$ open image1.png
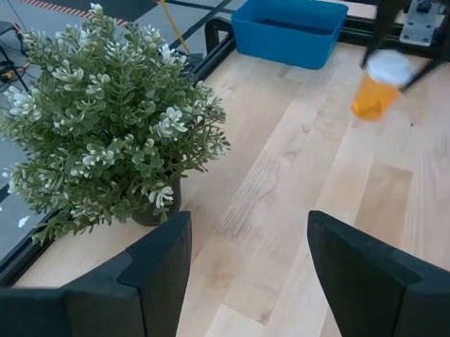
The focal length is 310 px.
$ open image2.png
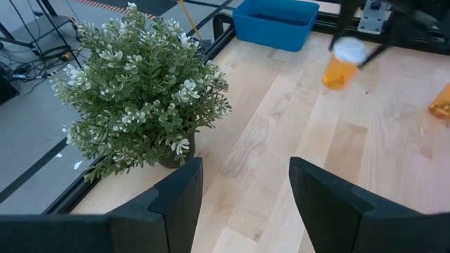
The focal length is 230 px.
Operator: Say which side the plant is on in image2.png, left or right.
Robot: Left.
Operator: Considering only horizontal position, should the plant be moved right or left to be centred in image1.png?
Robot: Right.
